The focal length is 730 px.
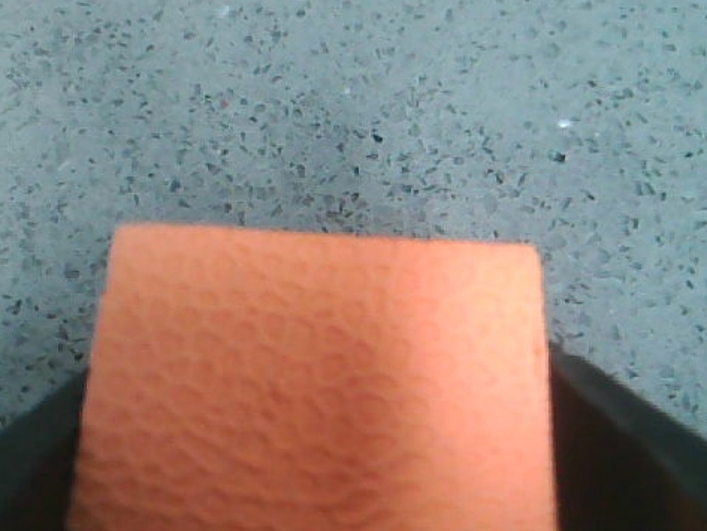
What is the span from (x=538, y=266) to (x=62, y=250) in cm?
11.5

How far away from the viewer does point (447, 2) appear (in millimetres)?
182

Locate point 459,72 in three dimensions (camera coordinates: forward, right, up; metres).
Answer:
(0.176, 0.026, 0.047)

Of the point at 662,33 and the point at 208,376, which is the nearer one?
the point at 208,376

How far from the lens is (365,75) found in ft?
0.581

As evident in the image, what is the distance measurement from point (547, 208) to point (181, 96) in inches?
3.59

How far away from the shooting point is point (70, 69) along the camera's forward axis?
18.1 centimetres

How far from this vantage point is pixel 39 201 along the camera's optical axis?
17.2cm

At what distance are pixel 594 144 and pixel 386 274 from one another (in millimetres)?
92

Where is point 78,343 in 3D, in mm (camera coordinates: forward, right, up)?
(162, -61, -17)

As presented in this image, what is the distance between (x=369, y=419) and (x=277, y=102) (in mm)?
105

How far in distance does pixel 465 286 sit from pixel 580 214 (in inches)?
3.05

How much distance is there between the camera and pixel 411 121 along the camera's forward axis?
17.3cm

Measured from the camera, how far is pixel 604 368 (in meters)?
0.156

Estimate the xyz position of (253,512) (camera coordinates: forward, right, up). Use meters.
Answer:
(0.088, -0.012, -0.029)

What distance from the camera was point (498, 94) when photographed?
0.570 ft

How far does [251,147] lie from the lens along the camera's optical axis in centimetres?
17.3

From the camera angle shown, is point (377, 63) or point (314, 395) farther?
point (377, 63)

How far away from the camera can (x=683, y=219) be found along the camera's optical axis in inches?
6.44

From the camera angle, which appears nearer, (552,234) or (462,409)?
(462,409)

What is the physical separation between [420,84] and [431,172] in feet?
0.076
